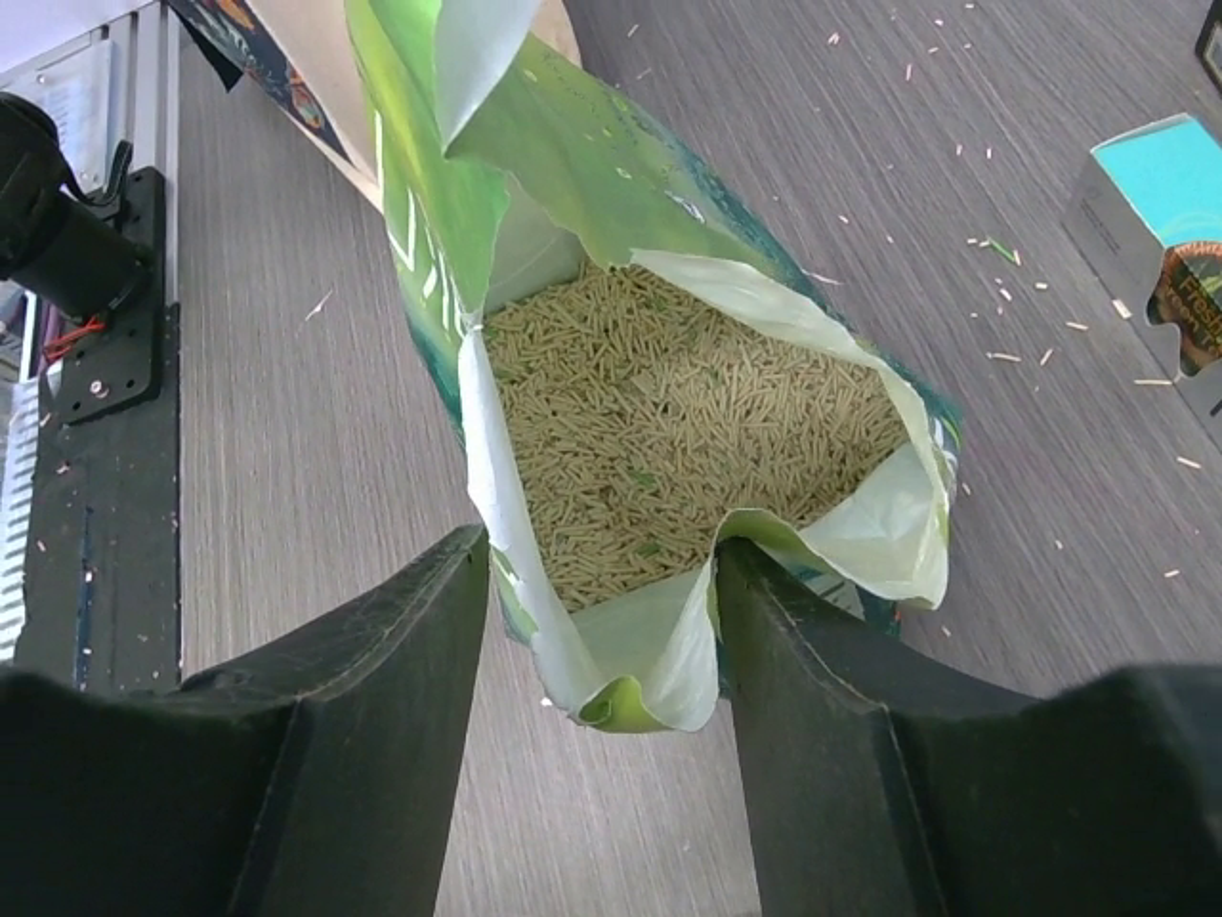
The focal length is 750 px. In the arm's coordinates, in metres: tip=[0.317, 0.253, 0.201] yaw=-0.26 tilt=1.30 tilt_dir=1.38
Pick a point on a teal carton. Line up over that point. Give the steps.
Teal carton: at (1142, 218)
Spot straight below the gripper: (707, 674)
Offset right in the image ~ 0.185 m
Offset up in the image ~ 0.161 m
Image right, in the arm's axes = (cos(yaw), sin(yaw)) = (cos(-0.26), sin(-0.26)) = (0.966, -0.257)
Image up, in the arm's axes = (-sin(yaw), cos(yaw)) = (0.257, 0.966)
Move = offset right * image right + offset up * image up = 0.185 * (0.966, -0.257) + 0.161 * (0.257, 0.966) = (0.220, 0.108) m
Target = tip + move = (0.317, 0.253) + (0.220, 0.108) = (0.537, 0.361) m
Distance to move = sqrt(0.220**2 + 0.108**2) = 0.245 m
Lined up to begin with (within 0.02 m)? 0.245 >= 0.02, so no
